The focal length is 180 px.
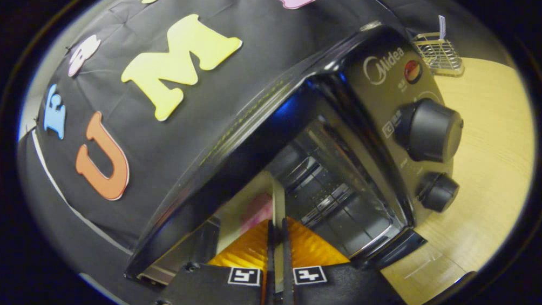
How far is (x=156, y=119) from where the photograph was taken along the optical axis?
446mm

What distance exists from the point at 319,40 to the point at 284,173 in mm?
499

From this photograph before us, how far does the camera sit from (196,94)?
0.45 metres

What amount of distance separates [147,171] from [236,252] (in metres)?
0.54

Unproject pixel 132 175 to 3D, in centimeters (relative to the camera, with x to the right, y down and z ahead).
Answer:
(-47.5, 9.0, 45.1)

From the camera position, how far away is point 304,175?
335 millimetres

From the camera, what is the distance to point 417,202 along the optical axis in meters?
0.09

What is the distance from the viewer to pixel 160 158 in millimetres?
469

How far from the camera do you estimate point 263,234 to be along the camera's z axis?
0.11 m

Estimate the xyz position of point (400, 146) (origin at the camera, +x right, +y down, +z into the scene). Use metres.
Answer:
(0.062, -0.004, 0.067)

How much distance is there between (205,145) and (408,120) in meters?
0.49

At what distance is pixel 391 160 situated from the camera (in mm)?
70

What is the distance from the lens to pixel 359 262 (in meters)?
0.06

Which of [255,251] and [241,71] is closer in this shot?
[255,251]

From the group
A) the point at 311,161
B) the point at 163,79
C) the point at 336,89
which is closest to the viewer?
the point at 336,89

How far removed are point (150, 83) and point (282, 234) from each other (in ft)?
1.94

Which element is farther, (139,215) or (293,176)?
(139,215)

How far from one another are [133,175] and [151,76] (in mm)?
378

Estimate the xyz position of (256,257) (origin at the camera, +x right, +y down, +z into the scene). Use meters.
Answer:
(-0.008, 0.067, 0.081)

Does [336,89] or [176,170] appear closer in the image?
[336,89]

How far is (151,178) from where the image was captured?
47.1 cm

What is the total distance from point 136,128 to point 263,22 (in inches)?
22.18

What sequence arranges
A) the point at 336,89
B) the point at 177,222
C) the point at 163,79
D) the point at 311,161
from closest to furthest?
the point at 336,89, the point at 177,222, the point at 311,161, the point at 163,79
